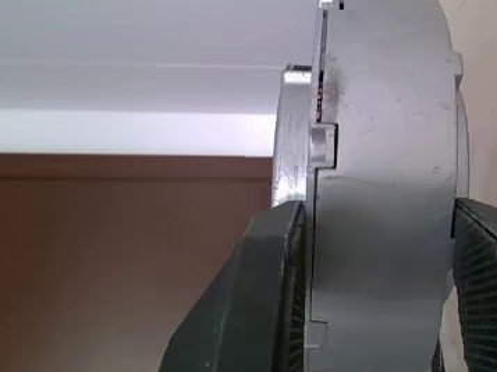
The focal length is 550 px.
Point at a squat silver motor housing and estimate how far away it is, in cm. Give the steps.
Position in the image: (372, 123)
Endpoints: (273, 184), (465, 193)
Apparent size = √((465 - 273)² + (193 - 184)²) = 192 px
Actual size ≈ 3.5 cm
Distance from the camera = focal length × actual size / apparent size = 550 × 3.5 / 192 = 10.0 cm
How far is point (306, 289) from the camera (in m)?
0.100
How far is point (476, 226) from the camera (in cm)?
8.5
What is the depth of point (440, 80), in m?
0.105
